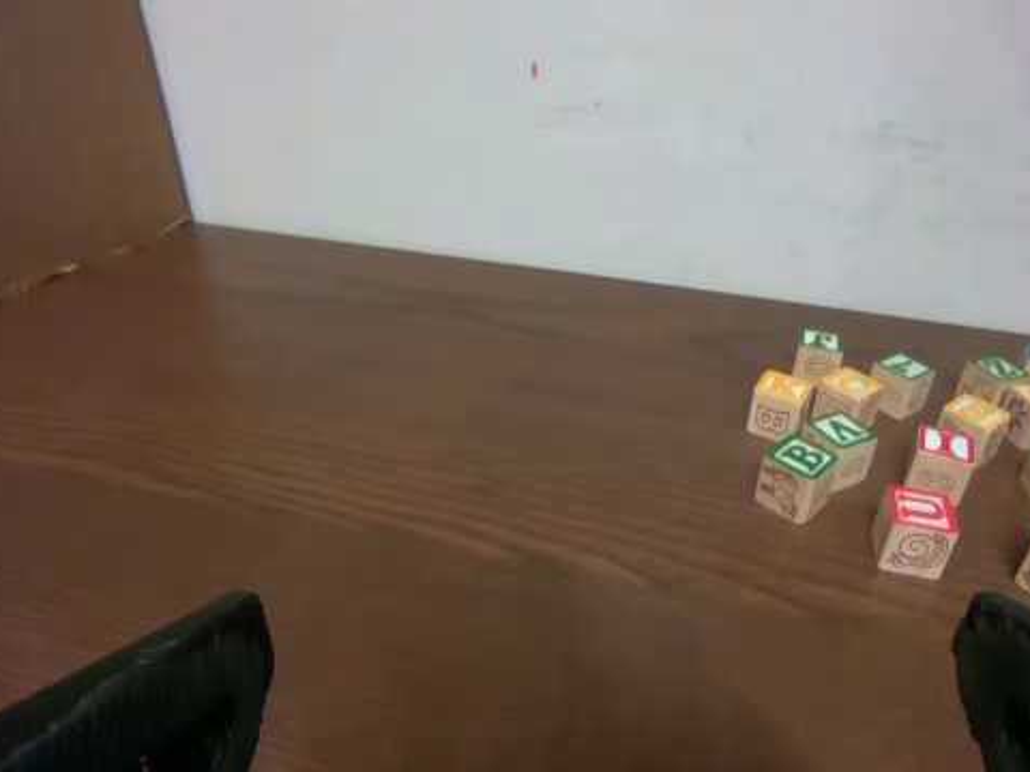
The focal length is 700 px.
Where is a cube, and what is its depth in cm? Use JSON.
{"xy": [915, 532], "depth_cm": 32.3}
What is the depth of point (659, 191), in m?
0.588
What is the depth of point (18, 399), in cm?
41.4
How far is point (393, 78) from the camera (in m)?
0.586
